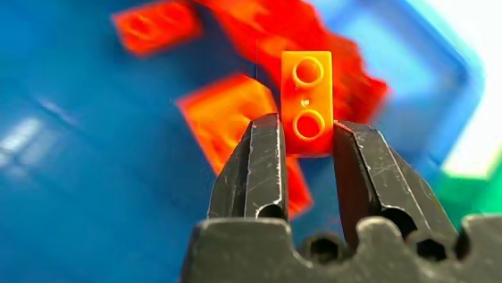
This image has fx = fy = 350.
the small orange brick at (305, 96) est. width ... 1.6 cm.
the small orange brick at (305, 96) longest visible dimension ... 3.3 cm.
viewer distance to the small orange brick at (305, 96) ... 11.0 cm.
